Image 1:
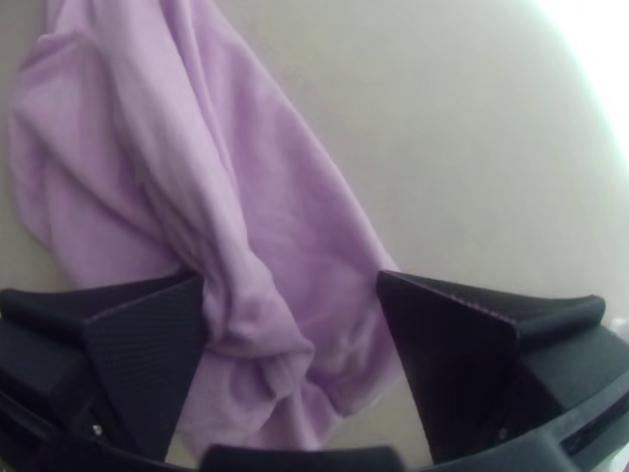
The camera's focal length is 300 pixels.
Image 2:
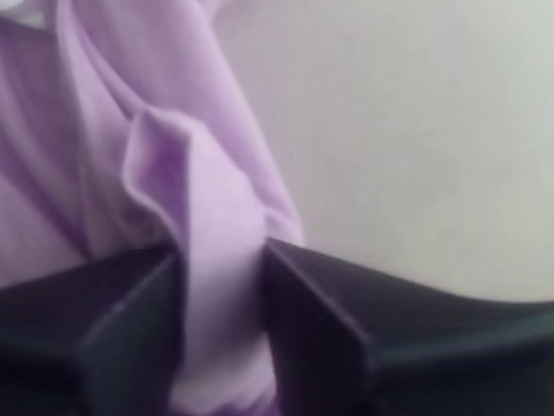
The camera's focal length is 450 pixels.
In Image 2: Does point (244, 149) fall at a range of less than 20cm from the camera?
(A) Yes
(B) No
A
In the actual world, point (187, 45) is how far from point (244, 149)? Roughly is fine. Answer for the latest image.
3cm.
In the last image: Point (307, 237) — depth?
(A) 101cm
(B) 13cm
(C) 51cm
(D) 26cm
B
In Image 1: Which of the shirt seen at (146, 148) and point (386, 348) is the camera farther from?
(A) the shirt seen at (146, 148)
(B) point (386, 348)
B
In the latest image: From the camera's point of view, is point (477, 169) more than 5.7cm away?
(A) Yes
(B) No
A
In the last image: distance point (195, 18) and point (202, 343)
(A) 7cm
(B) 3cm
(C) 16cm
A
